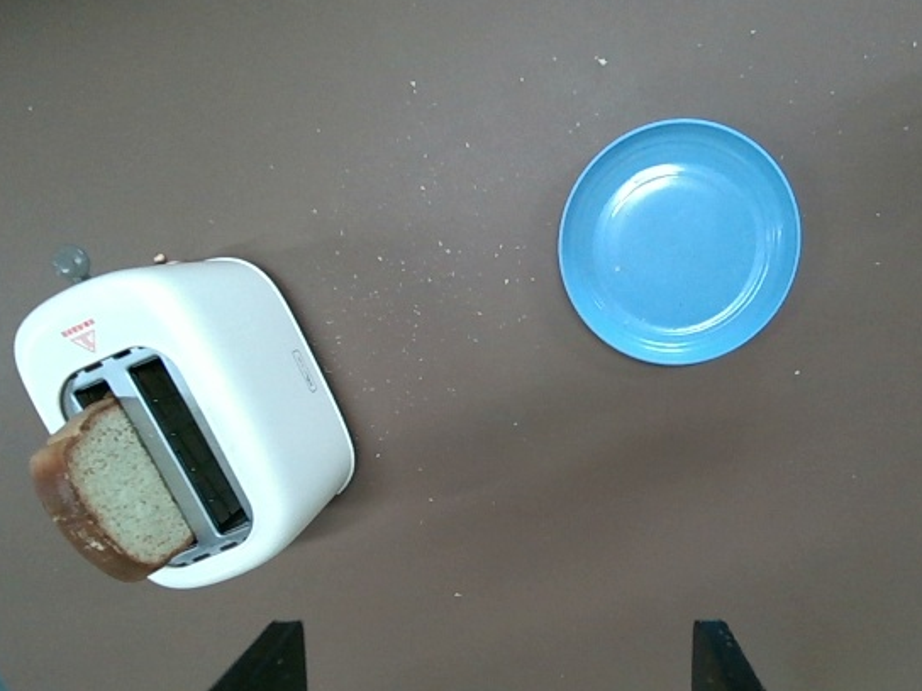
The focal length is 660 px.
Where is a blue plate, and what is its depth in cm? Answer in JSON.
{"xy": [682, 222], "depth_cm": 54.8}
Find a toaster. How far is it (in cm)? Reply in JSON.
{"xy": [200, 349], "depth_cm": 42.7}
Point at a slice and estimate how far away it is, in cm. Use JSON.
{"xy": [99, 481], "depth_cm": 38.9}
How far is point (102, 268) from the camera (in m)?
0.571
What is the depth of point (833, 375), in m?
0.583
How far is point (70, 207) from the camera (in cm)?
56.0
